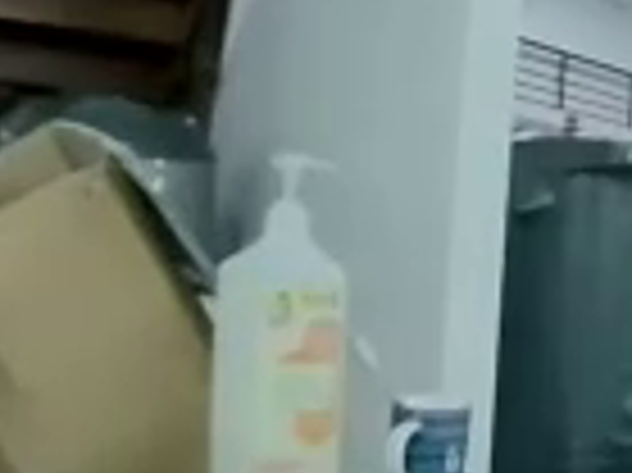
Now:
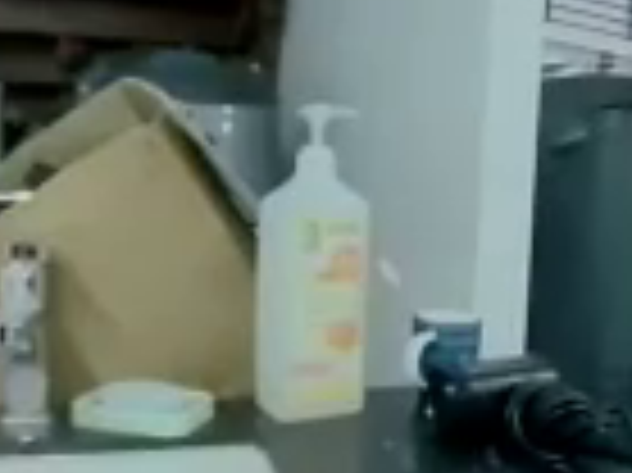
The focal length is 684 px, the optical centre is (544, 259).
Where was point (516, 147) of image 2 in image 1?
[484, 212]
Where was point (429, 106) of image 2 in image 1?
[386, 167]
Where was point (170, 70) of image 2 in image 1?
[104, 116]
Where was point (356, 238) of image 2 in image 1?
[334, 312]
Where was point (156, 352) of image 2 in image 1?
[88, 444]
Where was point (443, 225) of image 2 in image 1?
[400, 295]
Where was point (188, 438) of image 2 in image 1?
out of view
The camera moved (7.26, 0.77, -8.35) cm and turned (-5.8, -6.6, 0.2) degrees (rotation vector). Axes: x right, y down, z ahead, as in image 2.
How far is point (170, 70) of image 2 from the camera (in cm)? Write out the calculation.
In image 1: (104, 116)
Lens distortion: too large to triangulate
Depth by eye ≈ 152.1 cm
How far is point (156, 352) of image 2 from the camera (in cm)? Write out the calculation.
In image 1: (88, 444)
Lens distortion: too large to triangulate
Depth by eye ≈ 64.3 cm
